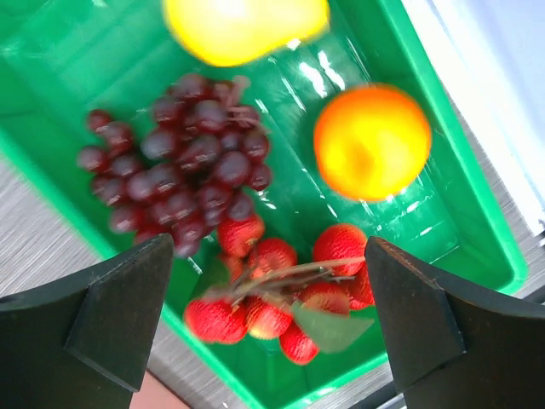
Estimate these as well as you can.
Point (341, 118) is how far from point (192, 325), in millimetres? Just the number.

172

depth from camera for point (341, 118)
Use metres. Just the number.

0.220

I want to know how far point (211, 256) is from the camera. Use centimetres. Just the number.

29.3

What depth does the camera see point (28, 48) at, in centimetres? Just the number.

24.1

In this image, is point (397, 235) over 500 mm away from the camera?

No

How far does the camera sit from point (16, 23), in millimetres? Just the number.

222

